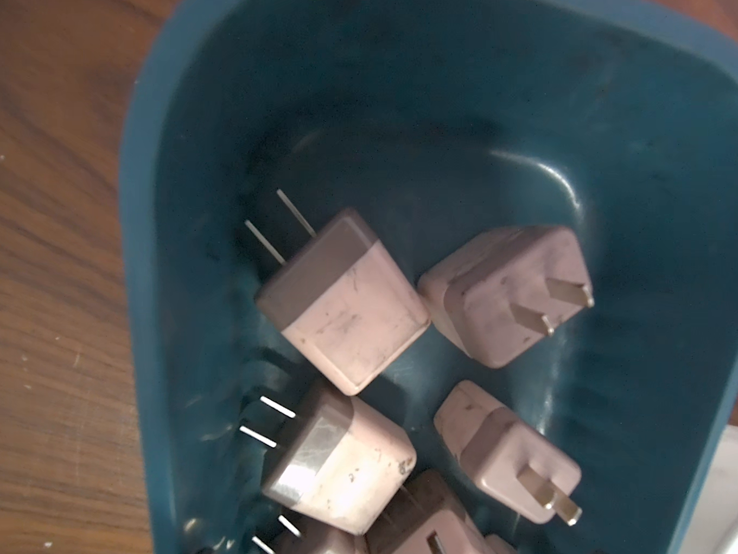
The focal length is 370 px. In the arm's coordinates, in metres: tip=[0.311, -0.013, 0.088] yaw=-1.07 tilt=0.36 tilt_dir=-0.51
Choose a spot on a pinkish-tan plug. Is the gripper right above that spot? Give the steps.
Pinkish-tan plug: at (509, 287)
Spot straight below the gripper: (364, 457)
Gap right in the picture ~ 0.039 m
Gap up in the picture ~ 0.057 m
Picture right, in the arm's axes = (cos(yaw), sin(yaw)) = (cos(-1.07), sin(-1.07)) = (0.480, -0.877)
Picture up, in the arm's axes = (-sin(yaw), cos(yaw)) = (0.877, 0.480)
Move = gap right * picture right + gap up * picture up = 0.039 * (0.480, -0.877) + 0.057 * (0.877, 0.480) = (0.069, -0.007) m
New position = tip + move = (0.311, -0.013) + (0.069, -0.007) = (0.380, -0.020) m
Length of the move = sqrt(0.069**2 + (-0.007)**2) = 0.069 m
Lined up (within 0.02 m)? 0.069 >= 0.02, so no
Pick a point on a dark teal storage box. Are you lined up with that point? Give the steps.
Dark teal storage box: at (455, 115)
Spot straight below the gripper: (364, 457)
Gap right in the picture ~ 0.037 m
Gap up in the picture ~ 0.106 m
Picture right, in the arm's axes = (cos(yaw), sin(yaw)) = (cos(-1.07), sin(-1.07)) = (0.480, -0.877)
Picture up, in the arm's axes = (-sin(yaw), cos(yaw)) = (0.877, 0.480)
Move = gap right * picture right + gap up * picture up = 0.037 * (0.480, -0.877) + 0.106 * (0.877, 0.480) = (0.111, 0.018) m
New position = tip + move = (0.311, -0.013) + (0.111, 0.018) = (0.422, 0.005) m
Length of the move = sqrt(0.111**2 + 0.018**2) = 0.112 m
Lined up (within 0.02 m)? 0.112 >= 0.02, so no
